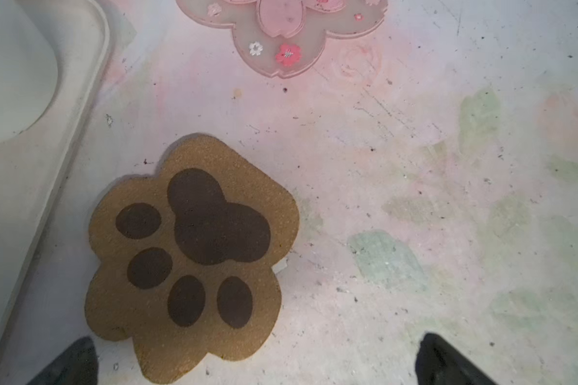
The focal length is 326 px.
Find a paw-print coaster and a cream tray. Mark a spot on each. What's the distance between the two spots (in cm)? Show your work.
Paw-print coaster: at (193, 261), depth: about 18.8 cm
Cream tray: at (3, 205), depth: about 18.8 cm
Offset across the image: about 11.3 cm
Depth offset = 18.8 - 18.8 = 0.0 cm
Distance = sqrt(offset across the image^2 + depth offset^2) = sqrt(11.3^2 + 0.0^2) = 11.3 cm
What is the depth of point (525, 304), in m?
0.194
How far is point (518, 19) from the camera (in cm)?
24.7
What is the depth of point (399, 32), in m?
0.238
